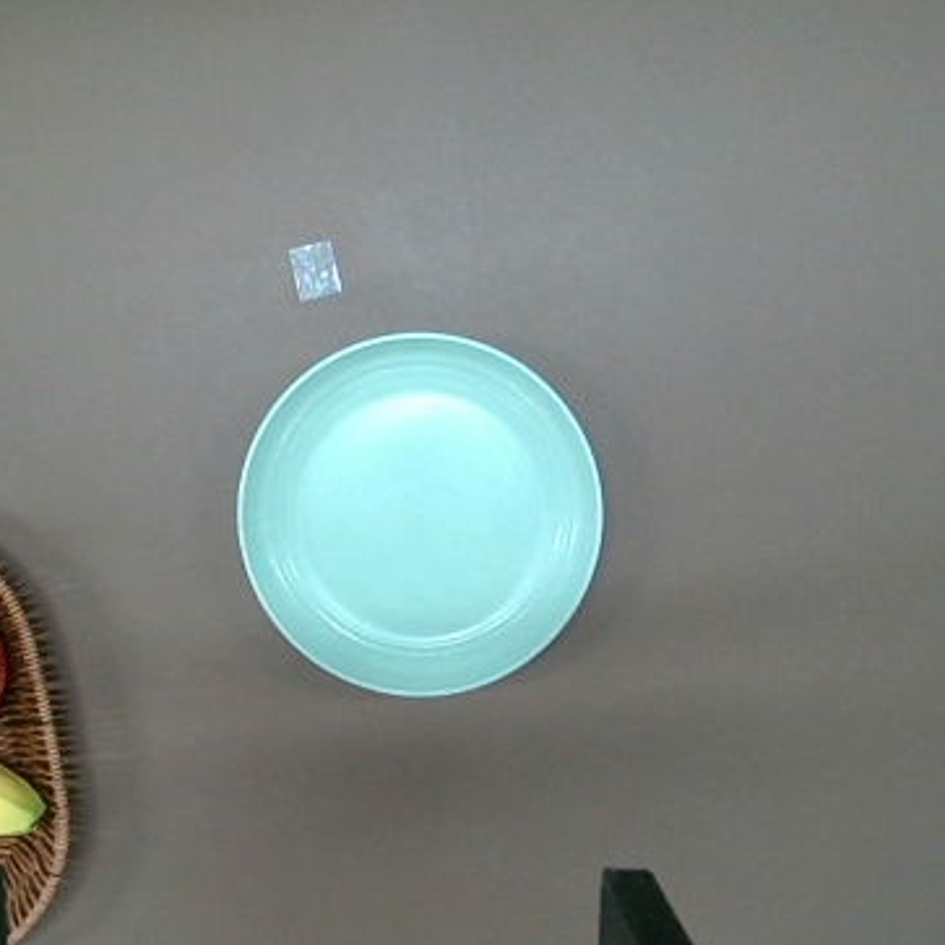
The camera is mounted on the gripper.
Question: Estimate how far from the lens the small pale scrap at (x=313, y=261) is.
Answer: Roughly 56.2cm from the viewpoint.

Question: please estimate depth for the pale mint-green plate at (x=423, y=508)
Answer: The camera is 56.5cm from the pale mint-green plate at (x=423, y=508).

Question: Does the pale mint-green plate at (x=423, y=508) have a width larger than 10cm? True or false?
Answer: True.

